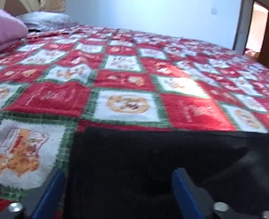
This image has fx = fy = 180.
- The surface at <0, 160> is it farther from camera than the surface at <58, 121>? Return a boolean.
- false
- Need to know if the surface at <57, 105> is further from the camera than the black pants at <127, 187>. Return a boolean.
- true
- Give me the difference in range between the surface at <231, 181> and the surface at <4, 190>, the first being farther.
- 2.8 centimeters
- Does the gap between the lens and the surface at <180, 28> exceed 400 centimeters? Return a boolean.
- false
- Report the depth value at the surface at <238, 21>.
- 213.7 centimeters
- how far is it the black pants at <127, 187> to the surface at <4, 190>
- 9.4 centimeters
